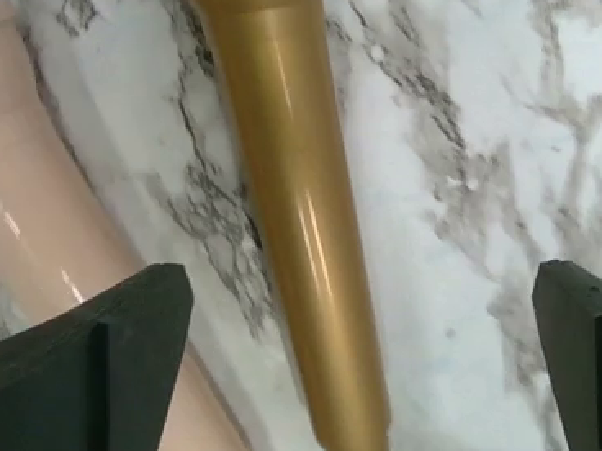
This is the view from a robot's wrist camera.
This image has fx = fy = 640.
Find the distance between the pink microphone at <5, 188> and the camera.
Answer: 18.0 cm.
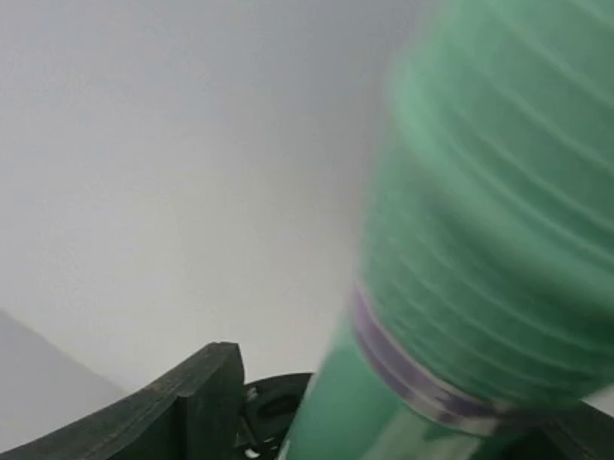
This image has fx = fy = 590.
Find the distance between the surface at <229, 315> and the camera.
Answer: 34.7 cm.
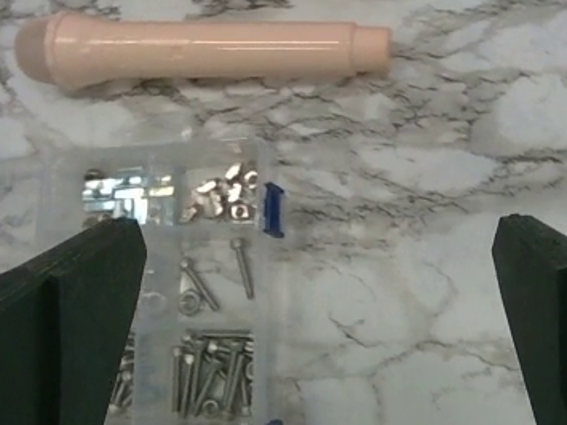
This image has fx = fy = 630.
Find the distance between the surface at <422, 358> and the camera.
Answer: 33.0 cm.
